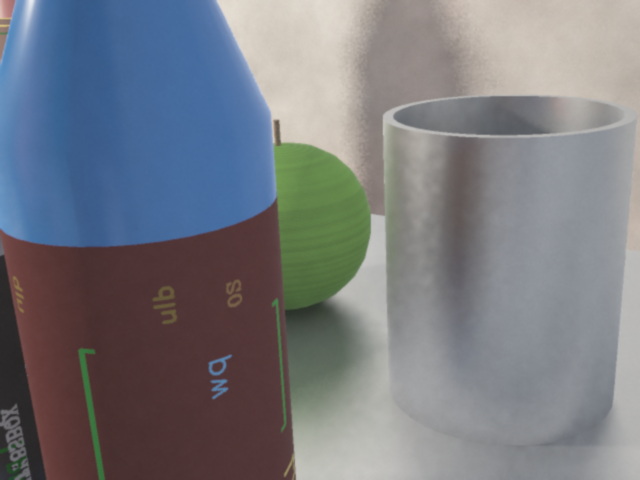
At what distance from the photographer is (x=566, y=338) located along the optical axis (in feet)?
0.698

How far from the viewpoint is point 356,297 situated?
32.9cm

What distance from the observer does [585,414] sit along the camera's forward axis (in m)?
0.224

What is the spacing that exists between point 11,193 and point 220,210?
0.033 m

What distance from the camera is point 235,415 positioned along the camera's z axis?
0.455ft

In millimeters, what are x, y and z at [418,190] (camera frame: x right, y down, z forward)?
(27, -13, 212)

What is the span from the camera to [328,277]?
296 mm

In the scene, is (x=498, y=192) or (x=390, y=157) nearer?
(x=498, y=192)

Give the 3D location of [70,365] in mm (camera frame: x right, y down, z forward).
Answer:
(-42, 21, 131)

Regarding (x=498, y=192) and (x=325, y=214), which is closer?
(x=498, y=192)

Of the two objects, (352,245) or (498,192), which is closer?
(498,192)

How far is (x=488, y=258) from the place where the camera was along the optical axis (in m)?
0.205

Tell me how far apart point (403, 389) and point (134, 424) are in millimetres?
122

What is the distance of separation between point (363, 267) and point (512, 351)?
0.506 ft

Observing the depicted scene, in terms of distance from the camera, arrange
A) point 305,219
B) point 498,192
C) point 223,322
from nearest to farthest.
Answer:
1. point 223,322
2. point 498,192
3. point 305,219

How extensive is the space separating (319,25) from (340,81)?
0.045 meters

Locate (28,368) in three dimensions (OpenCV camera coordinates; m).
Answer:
(-0.053, 0.023, 0.141)

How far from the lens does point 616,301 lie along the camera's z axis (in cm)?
22.2

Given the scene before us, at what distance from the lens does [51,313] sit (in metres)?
0.129

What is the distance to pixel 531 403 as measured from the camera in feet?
0.713

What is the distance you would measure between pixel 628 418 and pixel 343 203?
4.85 inches

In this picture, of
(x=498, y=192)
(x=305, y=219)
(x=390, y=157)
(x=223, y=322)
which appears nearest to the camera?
(x=223, y=322)
